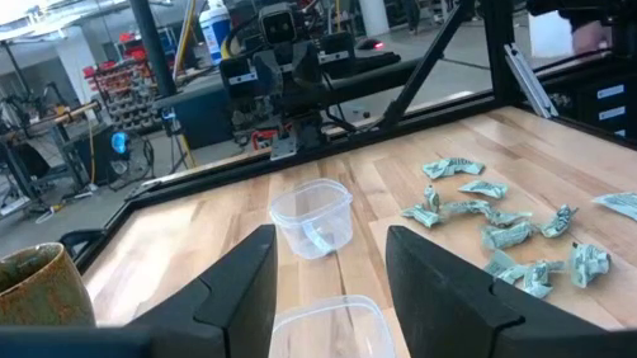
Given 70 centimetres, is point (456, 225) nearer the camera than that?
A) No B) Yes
B) Yes
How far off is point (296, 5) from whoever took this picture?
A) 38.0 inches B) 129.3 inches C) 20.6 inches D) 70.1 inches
C) 20.6 inches
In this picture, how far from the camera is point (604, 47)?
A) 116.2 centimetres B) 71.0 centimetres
B) 71.0 centimetres
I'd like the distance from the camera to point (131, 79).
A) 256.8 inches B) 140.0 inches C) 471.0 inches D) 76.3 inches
B) 140.0 inches
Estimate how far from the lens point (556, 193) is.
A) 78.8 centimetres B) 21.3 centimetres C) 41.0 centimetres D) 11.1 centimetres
C) 41.0 centimetres
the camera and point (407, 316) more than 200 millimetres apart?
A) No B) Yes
A) No
